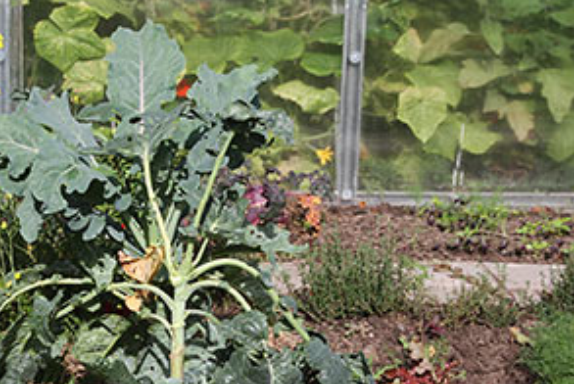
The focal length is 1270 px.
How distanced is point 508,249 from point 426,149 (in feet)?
3.89

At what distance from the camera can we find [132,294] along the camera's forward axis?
4327mm

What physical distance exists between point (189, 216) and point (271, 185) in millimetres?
1857

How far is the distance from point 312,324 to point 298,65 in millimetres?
2729

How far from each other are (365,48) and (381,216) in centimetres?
109

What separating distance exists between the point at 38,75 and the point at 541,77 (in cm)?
315

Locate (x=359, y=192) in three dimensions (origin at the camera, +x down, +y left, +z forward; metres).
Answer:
(0.01, -0.46, 8.12)

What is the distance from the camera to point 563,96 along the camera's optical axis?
8.22 m

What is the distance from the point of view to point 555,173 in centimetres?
830

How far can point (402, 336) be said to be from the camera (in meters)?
5.40

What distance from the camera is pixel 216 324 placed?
14.0 ft

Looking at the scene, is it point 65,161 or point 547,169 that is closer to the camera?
point 65,161

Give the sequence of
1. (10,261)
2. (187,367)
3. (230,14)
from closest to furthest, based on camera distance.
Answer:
1. (187,367)
2. (10,261)
3. (230,14)

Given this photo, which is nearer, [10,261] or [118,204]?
[118,204]

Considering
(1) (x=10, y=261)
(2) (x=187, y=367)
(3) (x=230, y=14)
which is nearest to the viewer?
(2) (x=187, y=367)

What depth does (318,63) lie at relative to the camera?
797cm

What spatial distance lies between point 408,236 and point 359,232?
0.28 m

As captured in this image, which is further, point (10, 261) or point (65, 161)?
point (10, 261)

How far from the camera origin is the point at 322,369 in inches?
169

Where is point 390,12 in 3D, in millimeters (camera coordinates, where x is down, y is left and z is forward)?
(-1100, -632, 7987)

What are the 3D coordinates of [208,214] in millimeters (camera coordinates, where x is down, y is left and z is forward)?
(81, 282, 4553)

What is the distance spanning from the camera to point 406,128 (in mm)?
8108

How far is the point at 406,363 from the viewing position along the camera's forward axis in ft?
16.6
